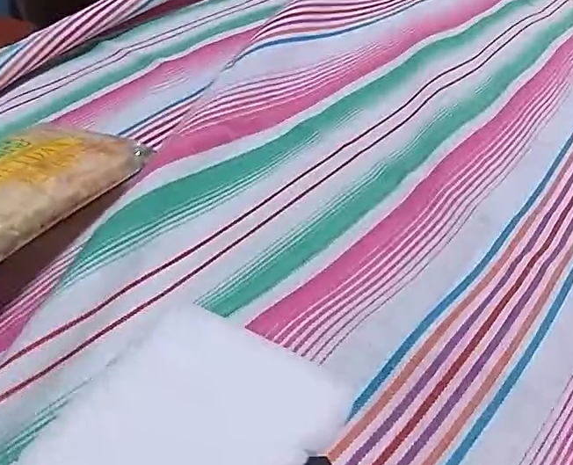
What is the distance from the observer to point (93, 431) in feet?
0.372

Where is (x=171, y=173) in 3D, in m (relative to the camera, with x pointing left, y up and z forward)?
(0.044, 0.023, 0.208)

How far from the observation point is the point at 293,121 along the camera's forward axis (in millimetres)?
250

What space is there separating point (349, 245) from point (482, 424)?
0.078m

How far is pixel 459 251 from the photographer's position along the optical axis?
192 millimetres

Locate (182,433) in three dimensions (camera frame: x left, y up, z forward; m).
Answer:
(0.023, -0.046, 0.118)

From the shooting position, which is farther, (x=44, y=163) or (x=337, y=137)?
(x=337, y=137)

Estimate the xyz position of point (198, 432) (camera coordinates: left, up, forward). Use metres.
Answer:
(0.019, -0.046, 0.118)

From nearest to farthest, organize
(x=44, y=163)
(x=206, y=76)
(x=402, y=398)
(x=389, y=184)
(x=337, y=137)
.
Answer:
(x=402, y=398) → (x=44, y=163) → (x=389, y=184) → (x=337, y=137) → (x=206, y=76)

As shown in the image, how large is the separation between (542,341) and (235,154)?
5.49 inches

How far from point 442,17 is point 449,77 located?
0.362 ft

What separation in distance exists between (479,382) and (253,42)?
0.702ft

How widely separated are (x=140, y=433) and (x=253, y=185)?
0.119 m

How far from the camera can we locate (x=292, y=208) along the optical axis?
206 mm

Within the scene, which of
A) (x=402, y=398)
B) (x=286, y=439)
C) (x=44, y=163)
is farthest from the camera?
(x=44, y=163)

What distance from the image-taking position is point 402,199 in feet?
0.696

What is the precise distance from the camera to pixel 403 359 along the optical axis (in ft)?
0.515

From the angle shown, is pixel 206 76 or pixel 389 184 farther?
pixel 206 76

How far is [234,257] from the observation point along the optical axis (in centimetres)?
18.5

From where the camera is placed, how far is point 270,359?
0.449 feet

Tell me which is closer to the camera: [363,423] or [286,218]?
[363,423]

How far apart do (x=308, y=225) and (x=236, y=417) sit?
0.091 meters

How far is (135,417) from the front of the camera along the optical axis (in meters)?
0.118
